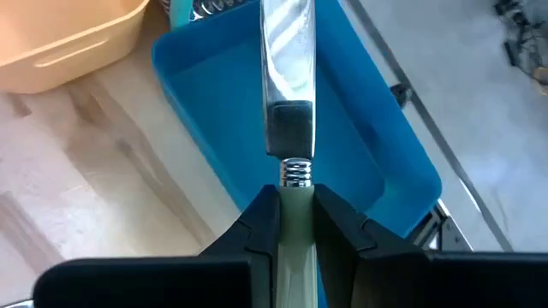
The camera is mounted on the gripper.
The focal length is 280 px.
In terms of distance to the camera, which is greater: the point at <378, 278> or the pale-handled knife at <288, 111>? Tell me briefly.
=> That's the pale-handled knife at <288, 111>.
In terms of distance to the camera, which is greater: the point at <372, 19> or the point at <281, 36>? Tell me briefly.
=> That's the point at <372, 19>.
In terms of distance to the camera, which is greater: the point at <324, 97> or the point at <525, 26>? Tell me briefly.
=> That's the point at <525, 26>.
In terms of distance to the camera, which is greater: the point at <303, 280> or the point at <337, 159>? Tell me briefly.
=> That's the point at <337, 159>.
